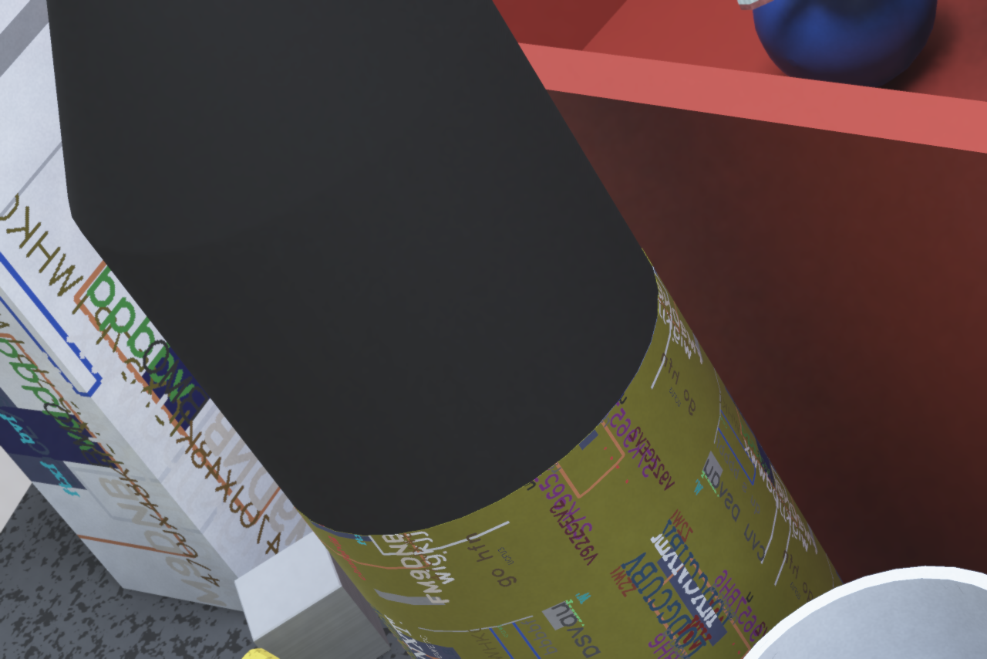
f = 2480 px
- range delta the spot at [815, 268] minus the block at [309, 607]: -6.4 inches
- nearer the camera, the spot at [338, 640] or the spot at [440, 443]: The spot at [440, 443]
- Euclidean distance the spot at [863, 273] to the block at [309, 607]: 9.2 inches
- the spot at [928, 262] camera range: 19.3 inches
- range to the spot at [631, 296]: 18.8 inches
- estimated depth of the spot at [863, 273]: 20.0 inches
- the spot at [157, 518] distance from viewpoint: 28.4 inches
